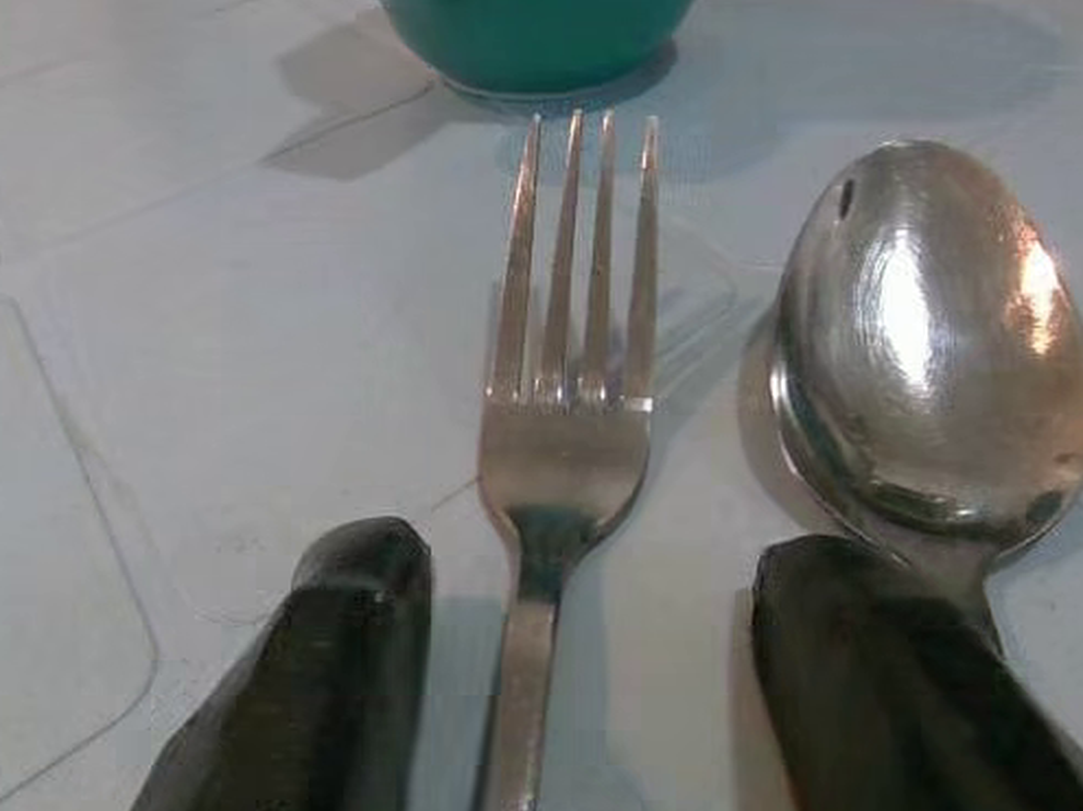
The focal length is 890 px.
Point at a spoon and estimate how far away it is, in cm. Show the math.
Location: (935, 337)
Endpoints: (829, 510), (1042, 238)
Size in pixels = √((1042 − 829)² + (510 − 238)²) = 345 px
Physical size ≈ 4.7 cm
Depth = focal length × physical size ÷ size in pixels = 890 × 4.7 ÷ 345 = 12.1 cm
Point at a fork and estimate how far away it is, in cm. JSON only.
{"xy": [550, 457], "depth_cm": 12.4}
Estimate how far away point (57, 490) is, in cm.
12.9
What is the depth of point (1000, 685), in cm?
7.3
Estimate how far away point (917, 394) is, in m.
0.109
